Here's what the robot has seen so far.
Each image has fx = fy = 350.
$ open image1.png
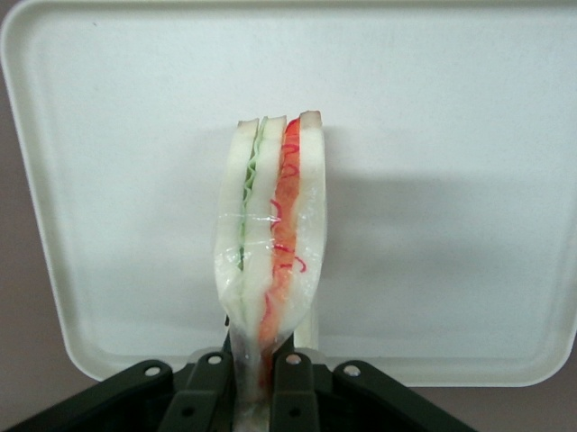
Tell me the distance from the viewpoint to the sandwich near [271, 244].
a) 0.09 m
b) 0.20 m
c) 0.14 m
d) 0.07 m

c

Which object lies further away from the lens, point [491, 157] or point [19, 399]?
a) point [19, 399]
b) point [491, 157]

a

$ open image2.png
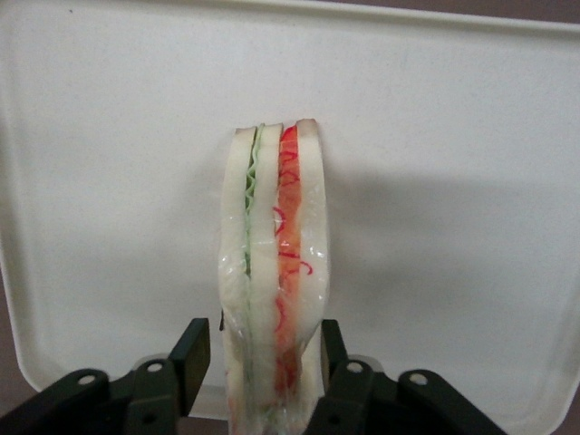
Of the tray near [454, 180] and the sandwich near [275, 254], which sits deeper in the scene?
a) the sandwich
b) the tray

b

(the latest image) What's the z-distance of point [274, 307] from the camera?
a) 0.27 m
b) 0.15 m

b

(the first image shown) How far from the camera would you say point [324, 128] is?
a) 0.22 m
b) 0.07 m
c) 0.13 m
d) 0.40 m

a

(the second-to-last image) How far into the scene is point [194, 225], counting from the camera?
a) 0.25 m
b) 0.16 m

a

